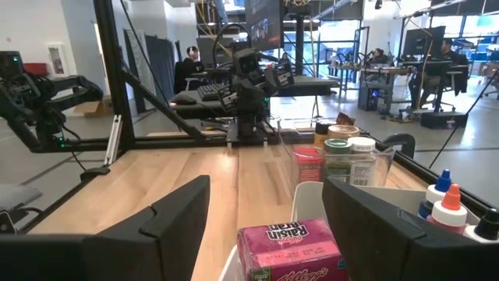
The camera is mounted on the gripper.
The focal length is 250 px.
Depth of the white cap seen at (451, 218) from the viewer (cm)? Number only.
25.0

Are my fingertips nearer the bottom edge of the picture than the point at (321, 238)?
no

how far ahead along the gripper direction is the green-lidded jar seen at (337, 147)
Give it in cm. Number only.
28.2

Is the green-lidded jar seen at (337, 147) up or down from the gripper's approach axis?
down

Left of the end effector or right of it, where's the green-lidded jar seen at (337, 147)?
right

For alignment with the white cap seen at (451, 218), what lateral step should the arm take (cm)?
right: 19.2

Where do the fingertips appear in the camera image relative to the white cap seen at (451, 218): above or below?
above

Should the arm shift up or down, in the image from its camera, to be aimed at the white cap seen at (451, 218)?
down

